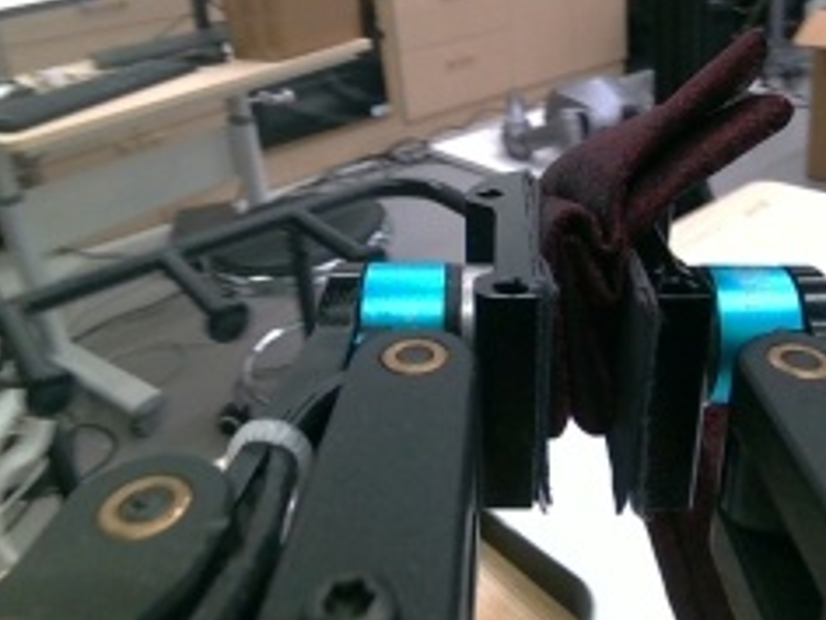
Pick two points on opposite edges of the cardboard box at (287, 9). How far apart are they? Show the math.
Real size ≈ 27.1 cm
Endpoints: (230, 18), (354, 0)
Size in the image = sqrt((354 - 230)^2 + (18 - 0)^2) = 125 px
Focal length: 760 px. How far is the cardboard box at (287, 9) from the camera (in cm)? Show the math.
Distance from the camera = focal length * real size / size in the image = 760 * 27.1 / 125 = 164.8 cm
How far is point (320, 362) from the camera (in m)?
0.076
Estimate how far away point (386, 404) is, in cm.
6.4
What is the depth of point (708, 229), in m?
0.655
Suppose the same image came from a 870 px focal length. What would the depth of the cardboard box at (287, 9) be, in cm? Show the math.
Distance from the camera = focal length * real size / size in the image = 870 * 27.1 / 125 = 188.6 cm
